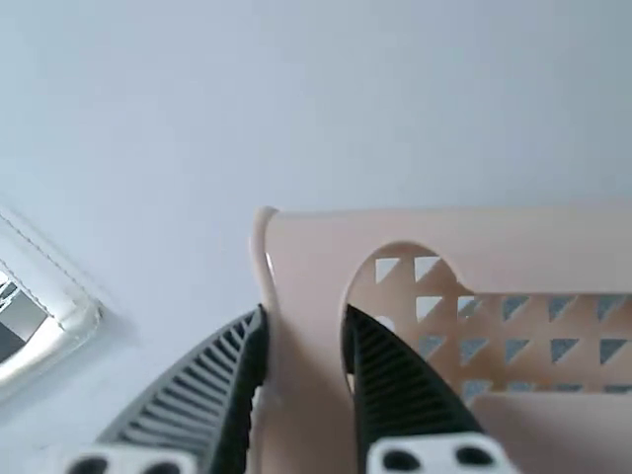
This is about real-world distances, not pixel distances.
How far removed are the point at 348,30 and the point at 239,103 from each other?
0.126 metres

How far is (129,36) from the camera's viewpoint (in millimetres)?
435

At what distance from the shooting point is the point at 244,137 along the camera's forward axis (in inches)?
17.37

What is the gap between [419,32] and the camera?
1.411 feet

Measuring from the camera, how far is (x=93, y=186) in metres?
0.459

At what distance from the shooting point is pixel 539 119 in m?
0.417

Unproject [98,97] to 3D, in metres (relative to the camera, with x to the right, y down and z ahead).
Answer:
(-0.210, -0.137, 0.456)

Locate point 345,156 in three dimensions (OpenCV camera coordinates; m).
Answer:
(0.038, -0.074, 0.433)

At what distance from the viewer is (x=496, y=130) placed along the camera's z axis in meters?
0.421

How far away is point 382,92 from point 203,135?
18.0 cm

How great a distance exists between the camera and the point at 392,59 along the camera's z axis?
17.05 inches

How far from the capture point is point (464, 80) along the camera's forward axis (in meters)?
0.425

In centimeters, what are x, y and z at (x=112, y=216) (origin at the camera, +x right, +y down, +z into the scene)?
(-19.7, -1.6, 45.7)

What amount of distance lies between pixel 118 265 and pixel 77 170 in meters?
0.105

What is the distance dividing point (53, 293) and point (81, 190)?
0.358 feet

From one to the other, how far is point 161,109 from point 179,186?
7.9 cm

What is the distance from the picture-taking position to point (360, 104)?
434mm

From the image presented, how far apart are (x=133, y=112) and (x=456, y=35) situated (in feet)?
1.060
